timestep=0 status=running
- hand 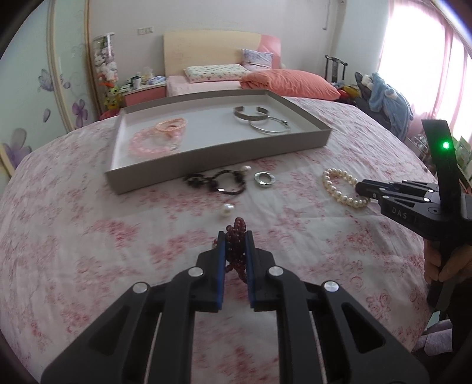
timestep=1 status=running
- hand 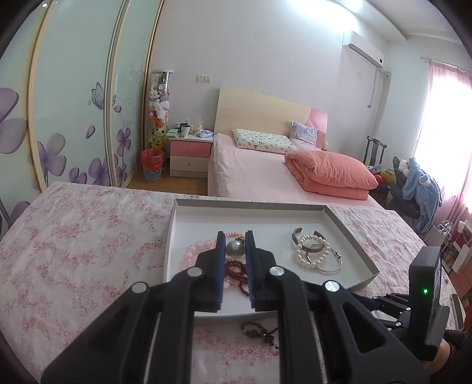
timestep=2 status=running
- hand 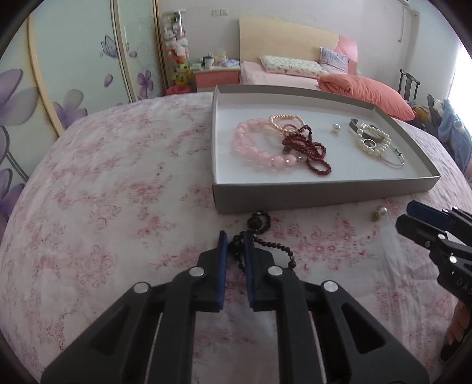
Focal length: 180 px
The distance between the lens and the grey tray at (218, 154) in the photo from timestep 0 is 20.0 cm.
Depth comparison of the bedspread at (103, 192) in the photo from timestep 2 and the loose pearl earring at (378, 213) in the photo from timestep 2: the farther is the bedspread.
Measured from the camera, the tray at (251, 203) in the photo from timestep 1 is 34.2 cm away.
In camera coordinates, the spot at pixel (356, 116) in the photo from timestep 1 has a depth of 221.3 cm.
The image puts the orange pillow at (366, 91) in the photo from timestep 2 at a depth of 79.9 cm.
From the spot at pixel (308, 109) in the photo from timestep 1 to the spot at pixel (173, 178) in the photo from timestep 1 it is 188.6 cm.
